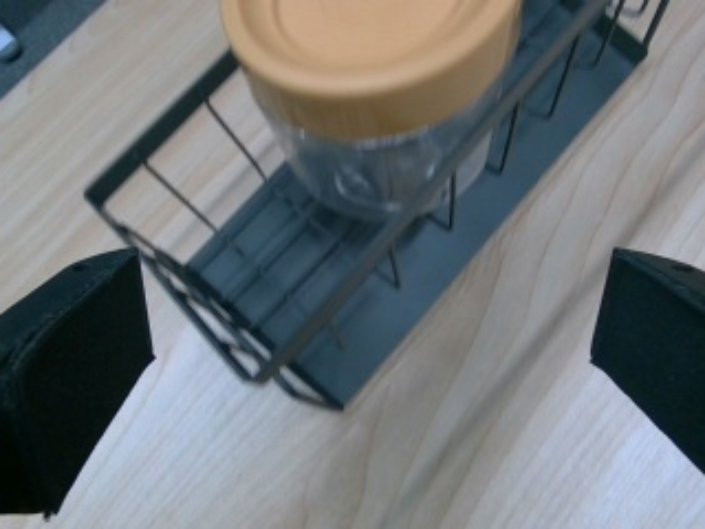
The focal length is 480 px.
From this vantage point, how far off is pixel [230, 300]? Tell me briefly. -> It's about 23.7 centimeters away.
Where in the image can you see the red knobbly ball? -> The camera can't see the red knobbly ball from here.
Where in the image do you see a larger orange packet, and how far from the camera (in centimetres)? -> No larger orange packet in view, so I can't say.
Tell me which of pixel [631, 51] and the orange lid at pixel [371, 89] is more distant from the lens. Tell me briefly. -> Pixel [631, 51] sits farther back.
